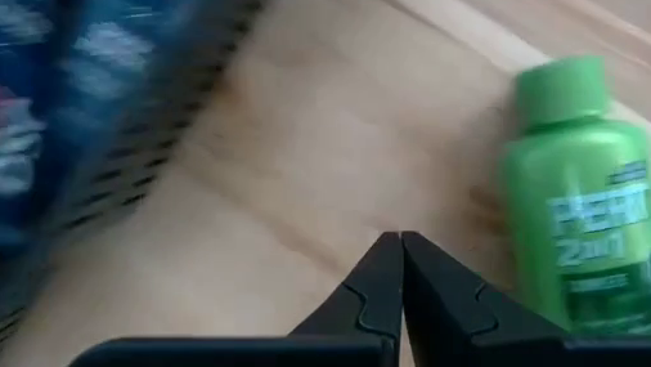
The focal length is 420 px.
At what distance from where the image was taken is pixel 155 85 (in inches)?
3.73

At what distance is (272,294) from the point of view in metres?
0.144

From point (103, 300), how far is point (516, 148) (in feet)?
0.484

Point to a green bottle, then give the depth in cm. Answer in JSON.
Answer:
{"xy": [584, 200], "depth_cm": 9.8}

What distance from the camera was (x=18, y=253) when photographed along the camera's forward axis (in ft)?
0.331

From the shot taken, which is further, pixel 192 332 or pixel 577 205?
pixel 192 332

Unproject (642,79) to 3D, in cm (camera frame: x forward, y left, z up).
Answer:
(11.6, -9.6, 3.1)

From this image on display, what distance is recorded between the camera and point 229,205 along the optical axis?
0.474 ft

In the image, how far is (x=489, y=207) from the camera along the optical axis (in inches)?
5.03

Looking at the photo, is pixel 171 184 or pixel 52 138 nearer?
pixel 52 138

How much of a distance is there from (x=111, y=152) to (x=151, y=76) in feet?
0.065

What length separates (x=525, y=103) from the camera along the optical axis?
4.23 inches

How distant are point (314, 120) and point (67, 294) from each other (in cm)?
10.9

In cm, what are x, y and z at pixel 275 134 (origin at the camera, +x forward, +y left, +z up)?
(14.0, 1.6, 1.6)

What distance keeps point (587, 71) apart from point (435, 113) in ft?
0.144

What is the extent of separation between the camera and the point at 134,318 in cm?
15.5

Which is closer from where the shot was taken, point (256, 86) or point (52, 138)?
point (52, 138)

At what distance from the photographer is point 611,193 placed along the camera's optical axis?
9.7 cm
